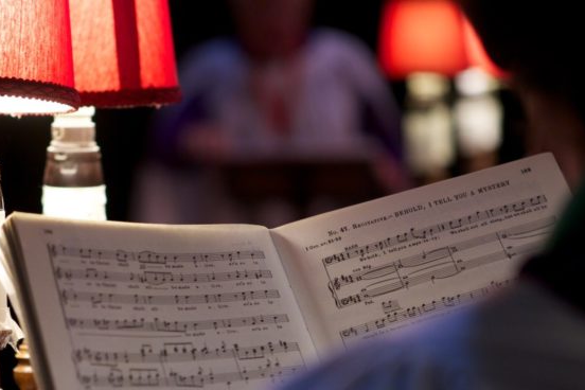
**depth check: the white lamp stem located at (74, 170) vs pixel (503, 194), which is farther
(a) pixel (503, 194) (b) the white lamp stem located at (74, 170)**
b

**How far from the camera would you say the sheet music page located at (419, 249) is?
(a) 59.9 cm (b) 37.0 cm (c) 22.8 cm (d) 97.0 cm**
d

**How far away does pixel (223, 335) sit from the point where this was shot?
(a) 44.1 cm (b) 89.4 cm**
b

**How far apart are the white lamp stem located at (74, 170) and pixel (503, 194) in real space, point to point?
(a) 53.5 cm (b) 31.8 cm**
b

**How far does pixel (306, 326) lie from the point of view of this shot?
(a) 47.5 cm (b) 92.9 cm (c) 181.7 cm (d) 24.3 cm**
b

